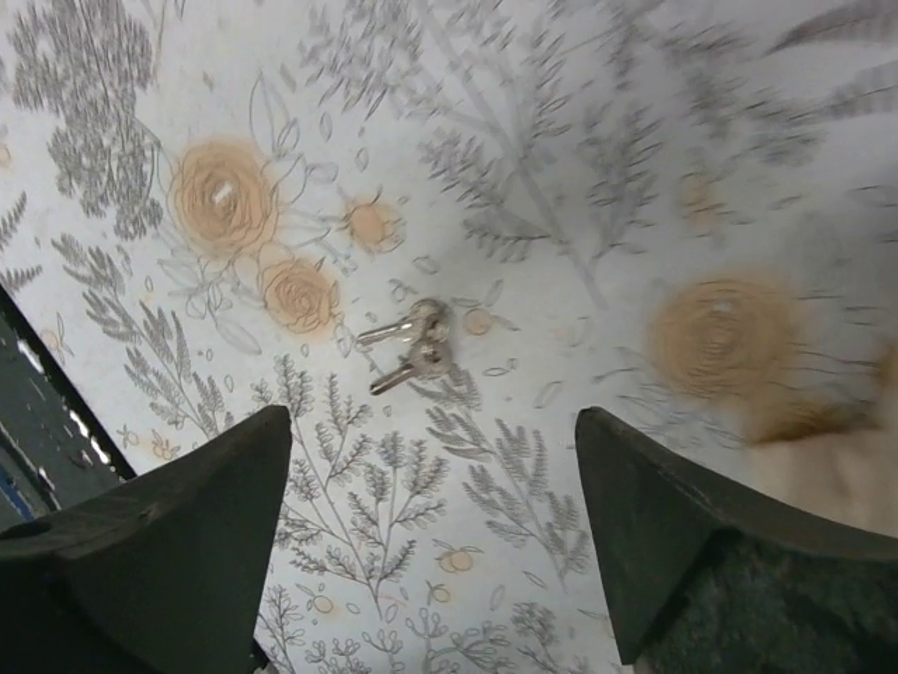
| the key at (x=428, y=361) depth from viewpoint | 8.4 inches. |
